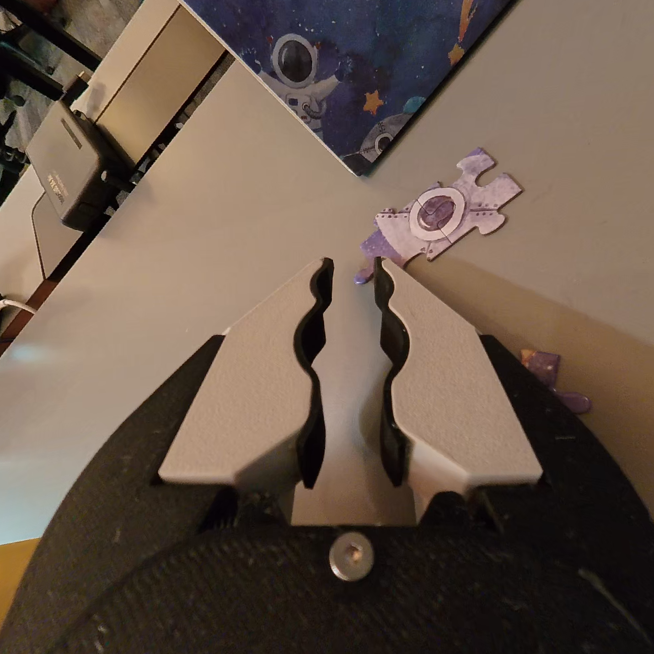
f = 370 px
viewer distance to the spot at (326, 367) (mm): 161
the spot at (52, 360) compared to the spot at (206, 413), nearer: spot at (206, 413)
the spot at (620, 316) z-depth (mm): 105
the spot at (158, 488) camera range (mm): 67
